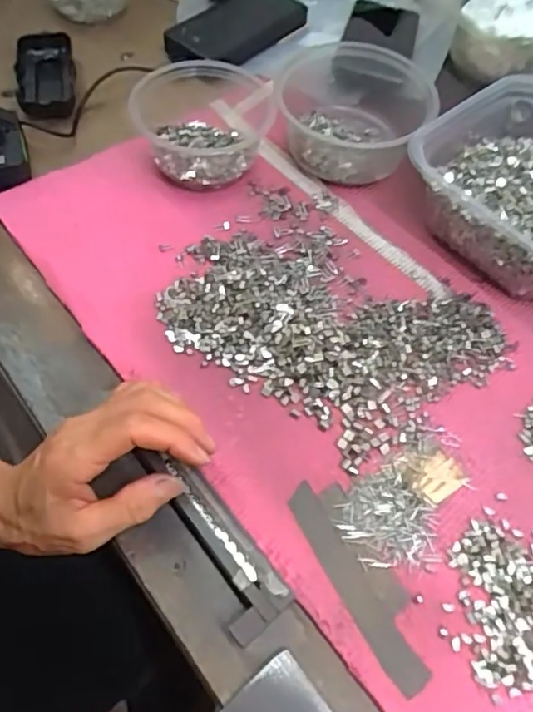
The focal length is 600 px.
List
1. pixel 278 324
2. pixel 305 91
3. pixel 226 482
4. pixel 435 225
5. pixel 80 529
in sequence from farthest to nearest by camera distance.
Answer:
1. pixel 305 91
2. pixel 435 225
3. pixel 278 324
4. pixel 226 482
5. pixel 80 529

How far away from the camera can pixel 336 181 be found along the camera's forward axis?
0.51 metres

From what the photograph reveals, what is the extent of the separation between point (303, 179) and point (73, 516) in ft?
1.11

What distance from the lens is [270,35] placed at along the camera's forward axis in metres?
0.60

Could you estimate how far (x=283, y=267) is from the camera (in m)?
0.47

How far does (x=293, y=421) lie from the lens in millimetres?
410

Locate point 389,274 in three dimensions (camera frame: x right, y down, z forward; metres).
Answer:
(0.098, -0.066, 0.479)

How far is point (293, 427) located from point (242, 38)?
1.340 ft

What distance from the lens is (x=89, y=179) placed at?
0.50 m

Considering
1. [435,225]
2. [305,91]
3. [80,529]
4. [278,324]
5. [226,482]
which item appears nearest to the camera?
[80,529]

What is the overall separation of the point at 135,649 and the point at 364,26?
2.374 ft

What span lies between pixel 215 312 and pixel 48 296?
129mm

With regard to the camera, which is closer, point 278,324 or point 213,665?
point 213,665

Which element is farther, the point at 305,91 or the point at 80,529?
the point at 305,91

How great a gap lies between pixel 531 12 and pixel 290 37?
0.24m

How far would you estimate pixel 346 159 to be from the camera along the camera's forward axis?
50.4 centimetres

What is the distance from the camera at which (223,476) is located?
391mm

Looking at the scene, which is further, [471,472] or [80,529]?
[471,472]

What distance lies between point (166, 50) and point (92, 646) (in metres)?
0.58

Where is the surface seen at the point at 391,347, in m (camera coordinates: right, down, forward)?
(0.090, -0.007, 0.436)

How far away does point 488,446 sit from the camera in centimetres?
40.8

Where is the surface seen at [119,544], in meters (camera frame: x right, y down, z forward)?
(-0.089, 0.113, 0.374)

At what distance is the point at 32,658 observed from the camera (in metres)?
0.54
